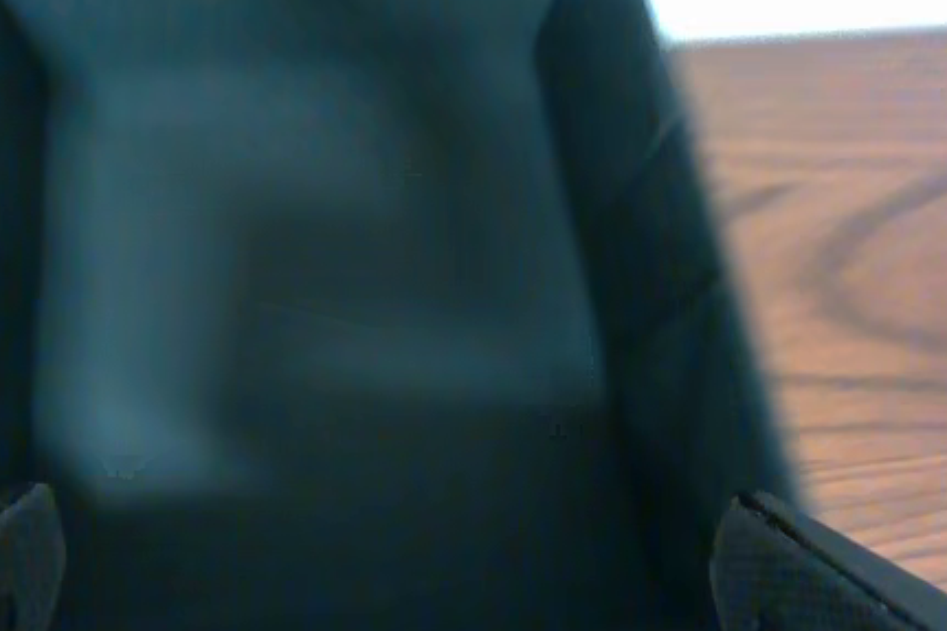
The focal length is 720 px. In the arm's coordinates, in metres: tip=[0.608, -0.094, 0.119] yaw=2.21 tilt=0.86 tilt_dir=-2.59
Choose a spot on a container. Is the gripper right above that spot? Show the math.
Container: pixel (194, 225)
Where the gripper would land: (339, 549)
Error right in the picture ≈ -0.051 m
Error up in the picture ≈ 0.102 m
Picture right, in the arm's axes = (cos(yaw), sin(yaw)) = (cos(2.21), sin(2.21)) = (-0.597, 0.803)
Picture up, in the arm's axes = (-sin(yaw), cos(yaw)) = (-0.803, -0.597)
Move = error right × picture right + error up × picture up = -0.051 × (-0.597, 0.803) + 0.102 × (-0.803, -0.597) = (-0.051, -0.102) m
New position = tip + move = (0.608, -0.094) + (-0.051, -0.102) = (0.557, -0.196) m
Distance to move = √((-0.051)² + (-0.102)²) = 0.114 m
Lined up (within 0.02 m)? 0.114 ≥ 0.02, so no
